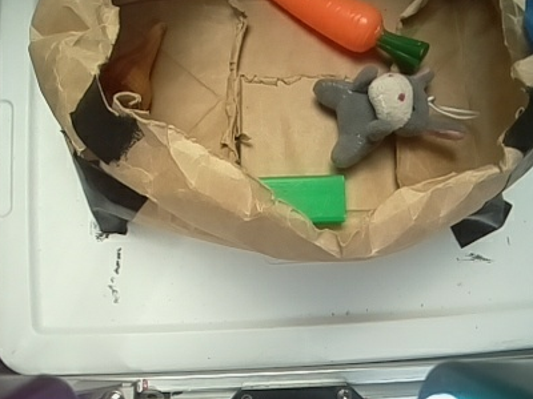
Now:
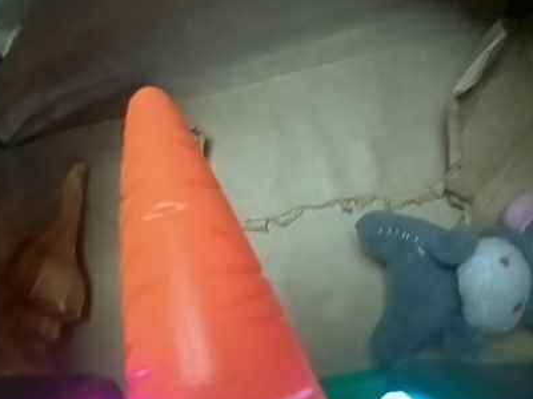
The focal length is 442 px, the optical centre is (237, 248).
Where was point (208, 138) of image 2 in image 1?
[248, 26]
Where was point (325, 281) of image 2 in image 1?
[307, 122]
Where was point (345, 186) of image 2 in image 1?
[330, 68]
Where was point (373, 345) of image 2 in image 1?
[331, 165]
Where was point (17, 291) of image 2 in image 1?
[111, 82]
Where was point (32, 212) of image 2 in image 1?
[121, 48]
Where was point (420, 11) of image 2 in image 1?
out of view
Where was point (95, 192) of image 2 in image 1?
[167, 44]
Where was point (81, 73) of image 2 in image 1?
out of view
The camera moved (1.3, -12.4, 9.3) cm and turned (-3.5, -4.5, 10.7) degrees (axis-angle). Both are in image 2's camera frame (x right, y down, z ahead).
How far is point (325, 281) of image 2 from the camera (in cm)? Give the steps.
Match in image 1: (307, 122)
Lens distortion: small
With the camera's turn undone = (307, 122) rotated by (3.5, 4.5, -10.7) degrees = (317, 76)
Parallax in y = 76 - 281 = -205 px
Pixels from centre = 76 - 248 = -172 px
Depth = (focal length * move down - pixels from centre * move ahead) / parallax = (442 * (-12.4) - (-172) * 9.3) / (-205) = (-5480.8 - (-1599.6)) / (-205) = -3881.2 / (-205) = 18.9 cm
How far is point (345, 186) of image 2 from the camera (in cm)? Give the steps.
Match in image 1: (330, 68)
Lens distortion: small
With the camera's turn undone = (330, 68) rotated by (3.5, 4.5, -10.7) degrees = (330, 14)
Parallax in y = 14 - 186 = -172 px
Pixels from centre = 14 - 248 = -234 px
Depth = (focal length * move down - pixels from centre * move ahead) / parallax = (442 * (-12.4) - (-234) * 9.3) / (-172) = (-5480.8 - (-2176.2)) / (-172) = -3304.6 / (-172) = 19.2 cm
